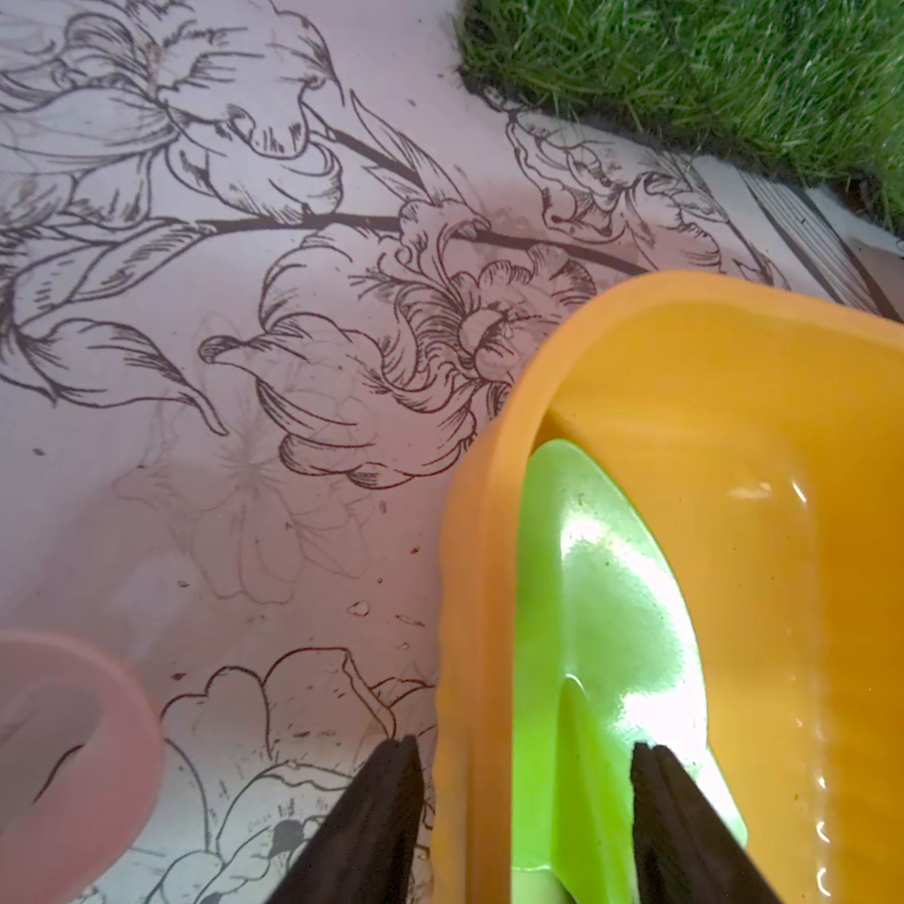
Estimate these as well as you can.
Q1. Which is more near to the fingers, the shallow yellow plastic storage box @ (805, 443) or the shovel @ (609, 659)?
A1. shovel

